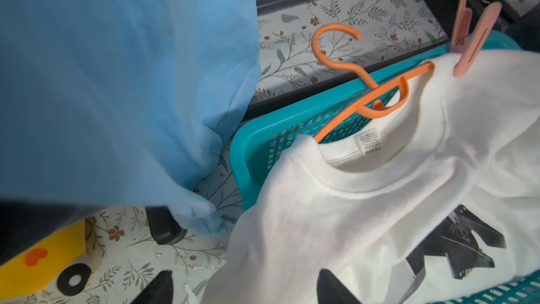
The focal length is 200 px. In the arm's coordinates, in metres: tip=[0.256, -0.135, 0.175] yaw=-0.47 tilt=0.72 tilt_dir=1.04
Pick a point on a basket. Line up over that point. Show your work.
Basket: at (256, 139)
Going straight down, the gripper lands at: (246, 261)
Offset right in the picture ≈ 0.010 m
Offset up in the picture ≈ 0.096 m
Picture right, in the arm's axes = (cos(yaw), sin(yaw)) = (cos(-0.47), sin(-0.47)) = (0.892, -0.453)
Picture up, in the arm's axes = (-sin(yaw), cos(yaw)) = (0.453, 0.892)
Move = offset right × picture right + offset up × picture up = 0.010 × (0.892, -0.453) + 0.096 × (0.453, 0.892) = (0.052, 0.081) m
Target = tip + move = (0.256, -0.135) + (0.052, 0.081) = (0.308, -0.054) m
Distance to move = √(0.052² + 0.081²) = 0.096 m
Lined up before the move (within 0.02 m)? 0.096 ≥ 0.02, so no
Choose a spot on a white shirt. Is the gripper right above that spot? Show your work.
White shirt: at (379, 189)
Going straight down, the gripper lands at: (246, 261)
Offset right in the picture ≈ 0.116 m
Offset up in the picture ≈ 0.051 m
Picture right, in the arm's axes = (cos(yaw), sin(yaw)) = (cos(-0.47), sin(-0.47)) = (0.892, -0.453)
Picture up, in the arm's axes = (-sin(yaw), cos(yaw)) = (0.453, 0.892)
Move = offset right × picture right + offset up × picture up = 0.116 × (0.892, -0.453) + 0.051 × (0.453, 0.892) = (0.127, -0.007) m
Target = tip + move = (0.256, -0.135) + (0.127, -0.007) = (0.383, -0.142) m
Distance to move = √(0.127² + (-0.007)²) = 0.127 m
Lined up (within 0.02 m)? 0.127 ≥ 0.02, so no
